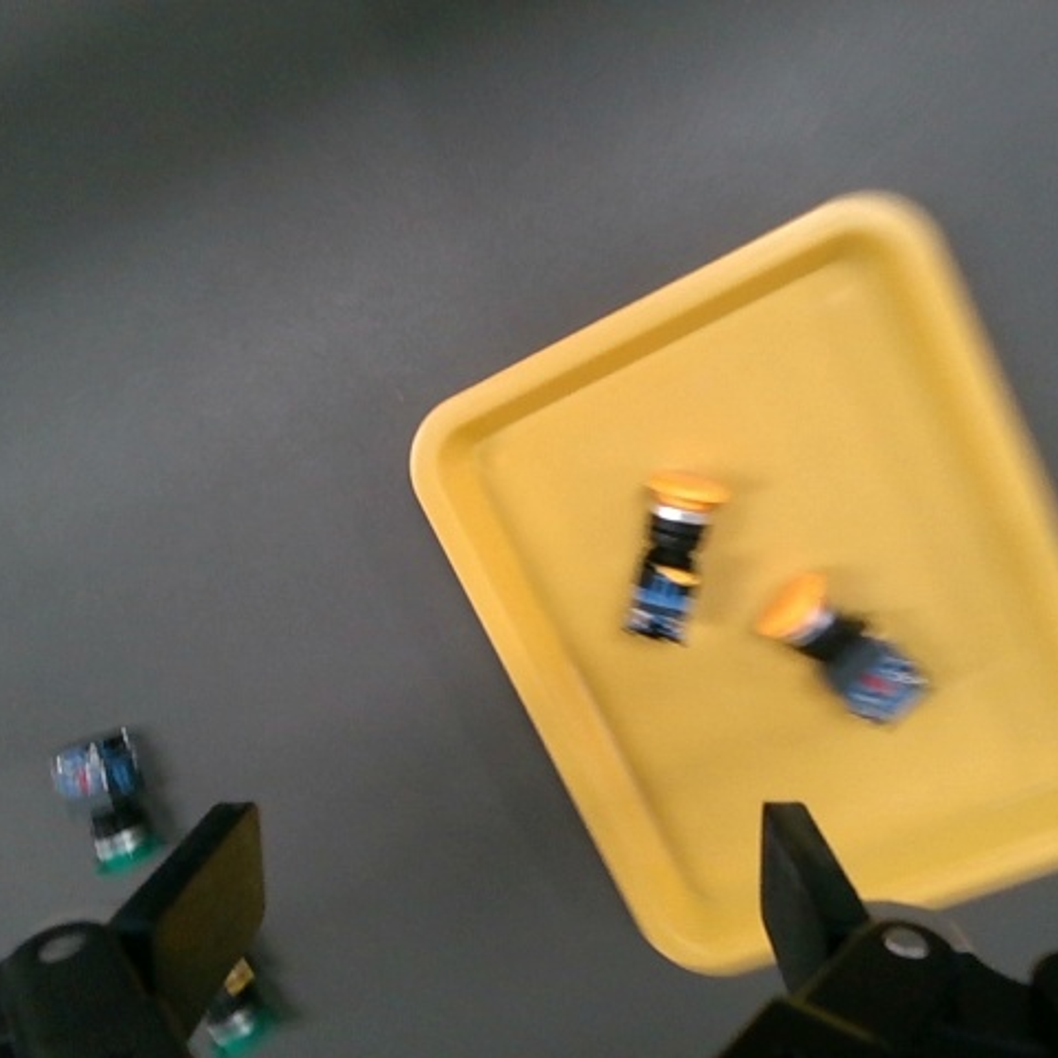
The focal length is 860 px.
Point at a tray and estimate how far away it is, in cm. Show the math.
Location: (569, 728)
Edge pixels: (644, 299), (947, 904)
Apparent size = √((947 − 644)² + (904 − 299)²) = 677 px
True size ≈ 34.0 cm
Distance from the camera = focal length × true size / apparent size = 860 × 34.0 / 677 = 43.2 cm
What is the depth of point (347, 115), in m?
0.43
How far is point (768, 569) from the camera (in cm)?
43.8
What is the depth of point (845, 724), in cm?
44.8
